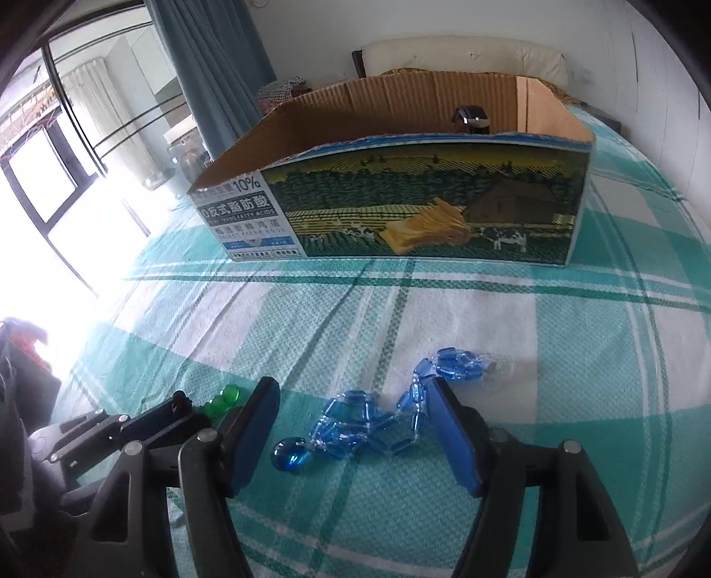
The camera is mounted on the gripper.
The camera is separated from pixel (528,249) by 5.4 inches.
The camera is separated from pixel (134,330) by 8.9 inches.
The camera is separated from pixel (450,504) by 3.4 inches.
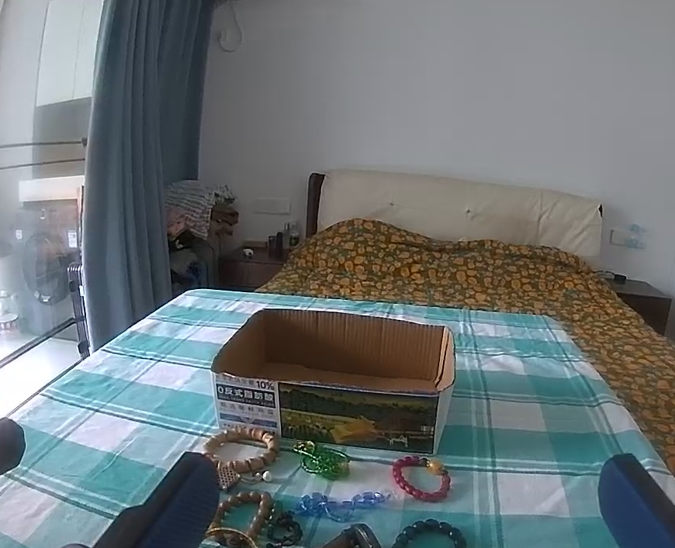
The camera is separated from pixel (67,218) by 97.0 inches.
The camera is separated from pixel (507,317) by 40.2 inches.
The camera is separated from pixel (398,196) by 105.2 inches.
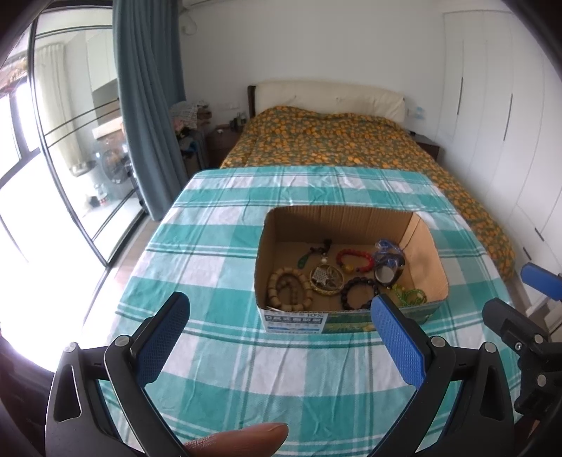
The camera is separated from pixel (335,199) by 22.4 inches.
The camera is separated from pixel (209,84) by 77.2 inches.
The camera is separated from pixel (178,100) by 79.4 inches.
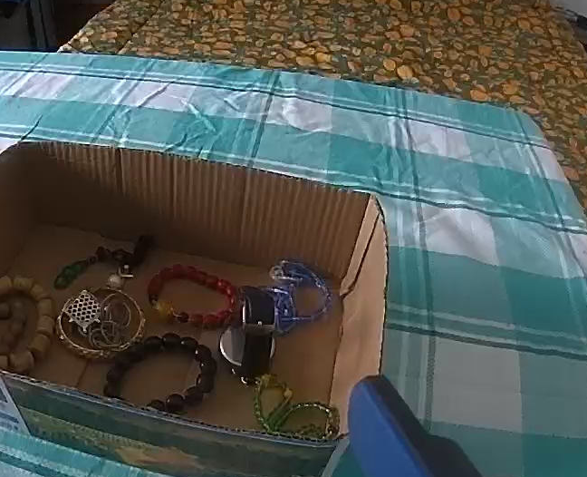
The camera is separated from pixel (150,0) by 68.4 inches.
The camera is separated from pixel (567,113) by 57.1 inches.
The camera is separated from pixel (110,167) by 16.2 inches.
